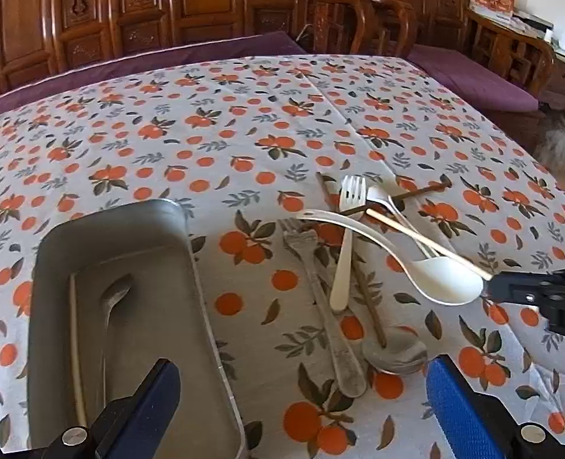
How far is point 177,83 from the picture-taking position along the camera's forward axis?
1.903ft

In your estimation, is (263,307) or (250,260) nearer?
(263,307)

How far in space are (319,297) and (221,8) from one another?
123.9cm

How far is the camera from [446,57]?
1.176m

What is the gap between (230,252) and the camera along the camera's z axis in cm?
30.5

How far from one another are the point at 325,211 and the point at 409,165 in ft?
0.521

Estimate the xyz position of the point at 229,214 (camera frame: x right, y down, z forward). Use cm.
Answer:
(-5.0, -1.5, 34.0)

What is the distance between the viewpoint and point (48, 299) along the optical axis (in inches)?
8.82

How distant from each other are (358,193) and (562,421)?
28.8cm

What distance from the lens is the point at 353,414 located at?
208mm

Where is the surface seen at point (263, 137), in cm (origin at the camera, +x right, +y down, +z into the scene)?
(-2.4, -11.6, 44.3)

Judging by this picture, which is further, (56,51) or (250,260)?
(56,51)

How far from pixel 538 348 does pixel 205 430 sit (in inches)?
10.87

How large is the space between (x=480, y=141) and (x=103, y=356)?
564mm

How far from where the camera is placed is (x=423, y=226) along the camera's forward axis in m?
0.339

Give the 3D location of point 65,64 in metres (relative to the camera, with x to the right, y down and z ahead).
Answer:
(-0.800, -0.625, 1.045)

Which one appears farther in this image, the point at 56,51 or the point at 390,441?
the point at 56,51

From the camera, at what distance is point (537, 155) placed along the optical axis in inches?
55.39

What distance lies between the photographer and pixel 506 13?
4.260 feet

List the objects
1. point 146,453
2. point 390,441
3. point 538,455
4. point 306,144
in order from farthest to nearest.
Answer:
1. point 306,144
2. point 390,441
3. point 146,453
4. point 538,455

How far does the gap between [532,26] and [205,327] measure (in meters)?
2.013

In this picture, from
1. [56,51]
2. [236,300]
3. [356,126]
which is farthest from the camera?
[56,51]

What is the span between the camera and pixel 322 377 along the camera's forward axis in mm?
227
